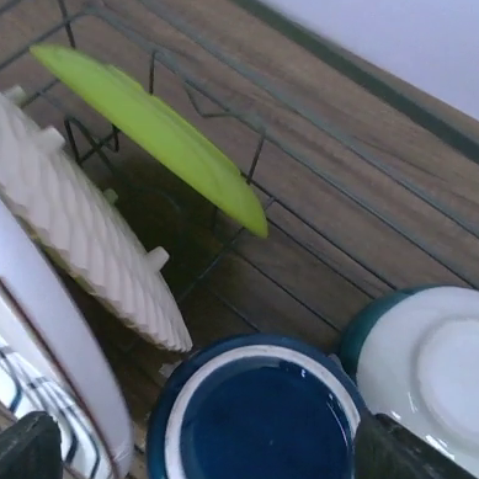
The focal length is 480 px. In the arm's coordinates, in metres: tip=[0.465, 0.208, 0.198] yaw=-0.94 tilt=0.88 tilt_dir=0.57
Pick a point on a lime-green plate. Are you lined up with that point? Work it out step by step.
Lime-green plate: pixel (111, 92)
Where the gripper would land if lowered vertically: (191, 462)
Error right in the image ≈ -0.036 m
Error up in the image ≈ 0.135 m
Image right, in the arm's axes = (cos(yaw), sin(yaw)) = (cos(-0.94), sin(-0.94)) = (0.590, -0.808)
Image up, in the arm's axes = (-sin(yaw), cos(yaw)) = (0.808, 0.590)
Move = error right × image right + error up × image up = -0.036 × (0.590, -0.808) + 0.135 × (0.808, 0.590) = (0.088, 0.109) m
New position = tip + move = (0.465, 0.208) + (0.088, 0.109) = (0.553, 0.317) m
Distance to move = √(0.088² + 0.109²) = 0.140 m
Lined up (within 0.02 m)? 0.140 ≥ 0.02, so no
